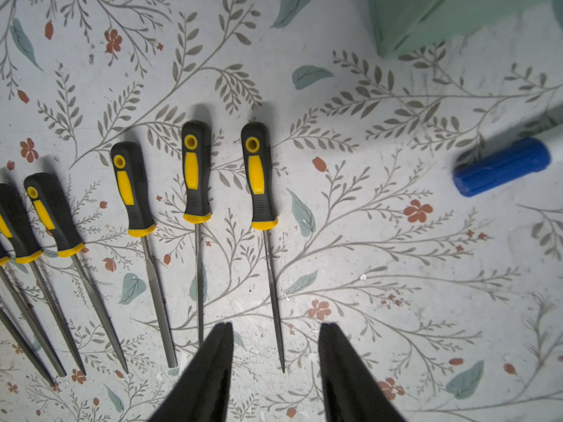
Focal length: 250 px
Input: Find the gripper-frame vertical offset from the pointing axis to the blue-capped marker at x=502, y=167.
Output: Nudge it 41 millimetres up.
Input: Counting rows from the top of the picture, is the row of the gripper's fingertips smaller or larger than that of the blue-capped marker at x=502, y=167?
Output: The row number is larger for the gripper's fingertips.
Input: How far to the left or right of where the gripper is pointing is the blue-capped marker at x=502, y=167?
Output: Roughly 114 millimetres to the right for the blue-capped marker at x=502, y=167.
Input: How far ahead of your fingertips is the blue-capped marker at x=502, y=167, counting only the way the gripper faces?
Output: It's 60 millimetres.
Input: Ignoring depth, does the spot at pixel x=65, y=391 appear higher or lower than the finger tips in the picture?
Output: The spot at pixel x=65, y=391 is lower in the picture.
